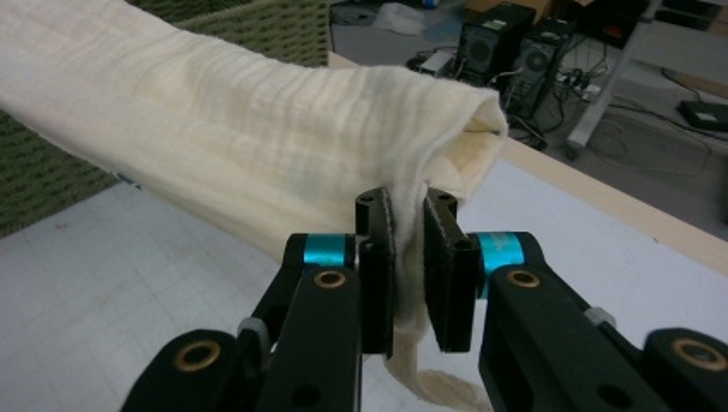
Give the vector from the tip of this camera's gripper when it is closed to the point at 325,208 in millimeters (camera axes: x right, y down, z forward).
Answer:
(-21, -6, 10)

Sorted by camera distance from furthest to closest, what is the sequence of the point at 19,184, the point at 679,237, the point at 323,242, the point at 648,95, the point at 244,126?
the point at 648,95
the point at 679,237
the point at 19,184
the point at 244,126
the point at 323,242

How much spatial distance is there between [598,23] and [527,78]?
123.1cm

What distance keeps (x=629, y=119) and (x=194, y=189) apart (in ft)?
6.864

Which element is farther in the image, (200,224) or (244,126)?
(200,224)

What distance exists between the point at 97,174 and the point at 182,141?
255 mm

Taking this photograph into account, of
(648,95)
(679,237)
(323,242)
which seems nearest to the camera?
(323,242)

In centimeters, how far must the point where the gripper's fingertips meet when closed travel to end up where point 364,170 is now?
2.0

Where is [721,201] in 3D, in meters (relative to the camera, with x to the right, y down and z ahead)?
(1.310, -0.013, 1.356)

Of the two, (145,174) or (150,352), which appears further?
(150,352)

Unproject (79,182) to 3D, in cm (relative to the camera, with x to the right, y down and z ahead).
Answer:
(-24.6, -2.0, 32.1)

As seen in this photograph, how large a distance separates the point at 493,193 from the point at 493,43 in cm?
133.7

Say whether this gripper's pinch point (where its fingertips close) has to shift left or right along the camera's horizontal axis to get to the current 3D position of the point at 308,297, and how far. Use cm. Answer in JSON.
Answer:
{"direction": "left", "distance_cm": 1.8}

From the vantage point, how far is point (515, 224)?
1.099 ft

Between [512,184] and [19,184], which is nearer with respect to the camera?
[19,184]

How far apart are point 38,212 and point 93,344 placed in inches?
5.58

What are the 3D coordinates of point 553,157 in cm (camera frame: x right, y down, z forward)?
(76.5, -19.5, 149.7)

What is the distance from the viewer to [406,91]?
0.115 m

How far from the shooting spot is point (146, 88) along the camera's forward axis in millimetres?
154

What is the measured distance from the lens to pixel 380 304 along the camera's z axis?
0.078 metres

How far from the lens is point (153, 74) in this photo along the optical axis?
15.6 centimetres

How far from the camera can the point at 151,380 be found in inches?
1.89

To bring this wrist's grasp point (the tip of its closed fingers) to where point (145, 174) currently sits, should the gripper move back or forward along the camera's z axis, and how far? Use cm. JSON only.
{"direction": "forward", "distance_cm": 2.5}

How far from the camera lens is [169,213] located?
0.324 metres

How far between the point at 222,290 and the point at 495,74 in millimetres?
1594

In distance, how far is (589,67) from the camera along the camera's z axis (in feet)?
6.747

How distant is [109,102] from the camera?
154 millimetres
